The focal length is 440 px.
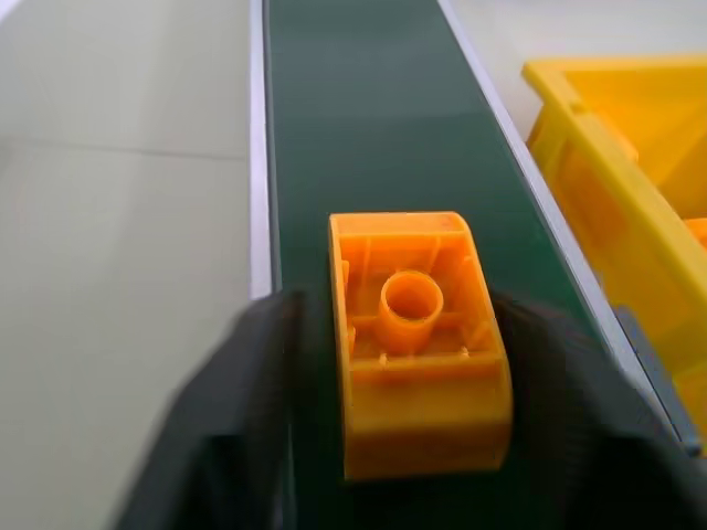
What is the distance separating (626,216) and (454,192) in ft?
0.170

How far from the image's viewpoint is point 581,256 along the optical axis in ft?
0.409

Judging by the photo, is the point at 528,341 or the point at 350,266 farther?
the point at 350,266

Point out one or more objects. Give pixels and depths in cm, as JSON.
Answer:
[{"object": "block", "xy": [421, 343], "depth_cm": 9.6}]

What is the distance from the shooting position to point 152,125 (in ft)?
0.813

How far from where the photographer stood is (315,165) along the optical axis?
0.134 meters

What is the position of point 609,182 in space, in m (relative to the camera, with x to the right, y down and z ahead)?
(0.079, -0.026, 0.134)

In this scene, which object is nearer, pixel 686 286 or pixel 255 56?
pixel 686 286

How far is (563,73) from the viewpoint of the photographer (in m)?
0.168

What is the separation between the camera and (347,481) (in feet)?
0.285

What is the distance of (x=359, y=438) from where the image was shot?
3.15 inches

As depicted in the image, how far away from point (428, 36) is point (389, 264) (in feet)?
0.441

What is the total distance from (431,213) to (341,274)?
28 mm

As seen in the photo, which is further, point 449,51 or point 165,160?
point 165,160

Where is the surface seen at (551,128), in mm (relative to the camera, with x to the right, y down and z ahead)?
(72, -51, 158)

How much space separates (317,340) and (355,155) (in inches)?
2.54

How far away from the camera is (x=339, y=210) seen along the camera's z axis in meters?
0.124

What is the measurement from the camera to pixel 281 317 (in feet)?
0.285
